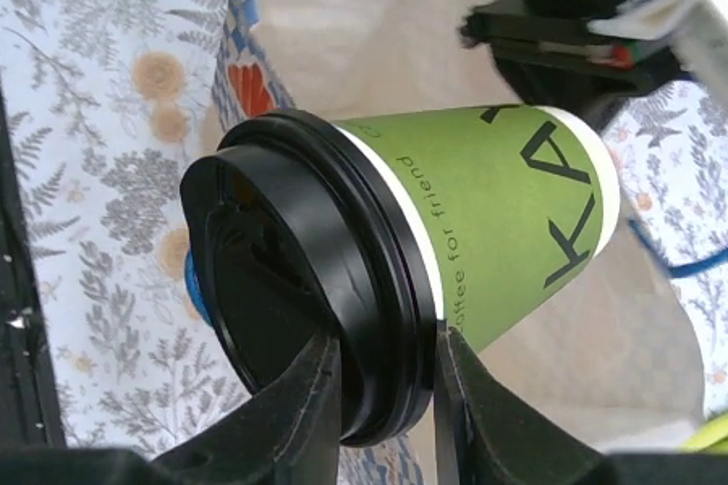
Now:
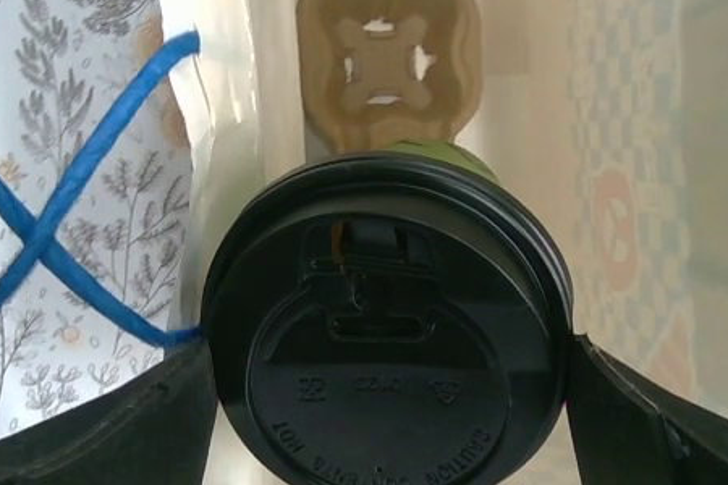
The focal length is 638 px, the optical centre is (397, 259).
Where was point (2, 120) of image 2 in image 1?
[76, 329]
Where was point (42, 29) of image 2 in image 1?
[95, 262]
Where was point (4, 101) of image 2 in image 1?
[76, 316]
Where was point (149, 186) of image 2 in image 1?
[183, 355]
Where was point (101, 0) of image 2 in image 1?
[131, 233]
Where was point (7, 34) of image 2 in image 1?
[72, 271]
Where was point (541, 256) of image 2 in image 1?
moved
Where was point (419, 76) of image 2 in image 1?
hidden
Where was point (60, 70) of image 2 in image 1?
[110, 286]
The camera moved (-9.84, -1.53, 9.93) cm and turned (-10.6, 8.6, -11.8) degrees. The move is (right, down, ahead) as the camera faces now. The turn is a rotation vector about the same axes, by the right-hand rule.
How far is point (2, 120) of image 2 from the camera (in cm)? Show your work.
Same point in image 1: (76, 329)
Lens distortion: small
With the camera's turn undone = (76, 329) rotated by (10.6, -8.6, 11.8) degrees = (-53, 128)
Parallax in x = -53 - 2 = -55 px
Pixels from centre = -53 - 397 = -450 px
Depth = (focal length · move right - pixels from centre · move ahead) / parallax = (638 · (-9.84) - (-450) · 9.93) / (-55) = (-6277.92 - (-4468.5)) / (-55) = -1809.42 / (-55) = 32.9 cm
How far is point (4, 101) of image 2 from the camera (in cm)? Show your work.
Same point in image 1: (76, 316)
Lens distortion: small
With the camera's turn undone = (76, 316) rotated by (10.6, -8.6, 11.8) degrees = (-52, 113)
Parallax in x = -52 - 4 = -56 px
Pixels from centre = -52 - 397 = -449 px
Depth = (focal length · move right - pixels from centre · move ahead) / parallax = (638 · (-9.84) - (-449) · 9.93) / (-56) = (-6277.92 - (-4458.57)) / (-56) = -1819.35 / (-56) = 32.5 cm
